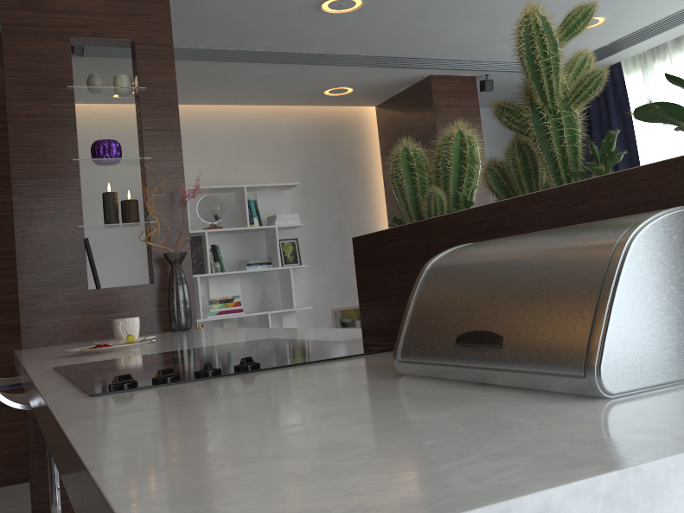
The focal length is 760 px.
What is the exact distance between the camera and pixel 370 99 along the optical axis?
6898mm

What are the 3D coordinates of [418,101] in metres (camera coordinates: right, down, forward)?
(0.66, -1.33, 6.46)

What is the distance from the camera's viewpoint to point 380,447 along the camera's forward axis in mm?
512

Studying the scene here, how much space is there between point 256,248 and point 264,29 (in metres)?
2.39

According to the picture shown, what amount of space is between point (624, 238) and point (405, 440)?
250 mm

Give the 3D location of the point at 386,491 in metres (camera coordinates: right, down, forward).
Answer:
(0.02, 0.12, 0.40)

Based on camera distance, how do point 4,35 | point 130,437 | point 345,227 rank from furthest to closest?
point 345,227, point 4,35, point 130,437

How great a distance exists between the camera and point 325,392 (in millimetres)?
819

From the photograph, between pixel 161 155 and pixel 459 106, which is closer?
pixel 161 155

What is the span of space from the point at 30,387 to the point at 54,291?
186 cm

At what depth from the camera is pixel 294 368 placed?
1.12 m

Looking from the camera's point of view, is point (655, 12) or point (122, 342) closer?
point (122, 342)

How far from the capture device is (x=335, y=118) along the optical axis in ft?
23.5

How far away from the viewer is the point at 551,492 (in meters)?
0.37

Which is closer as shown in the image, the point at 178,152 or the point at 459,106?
the point at 178,152

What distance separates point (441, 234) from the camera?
120 centimetres

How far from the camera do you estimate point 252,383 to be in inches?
38.7

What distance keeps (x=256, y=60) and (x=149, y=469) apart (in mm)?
5183

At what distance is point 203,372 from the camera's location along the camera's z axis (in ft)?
3.70

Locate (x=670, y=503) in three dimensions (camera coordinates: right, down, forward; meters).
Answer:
(0.17, 0.13, 0.40)

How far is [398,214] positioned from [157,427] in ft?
20.7

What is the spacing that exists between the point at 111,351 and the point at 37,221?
1.32 meters

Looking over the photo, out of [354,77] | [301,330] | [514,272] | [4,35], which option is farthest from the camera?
[354,77]
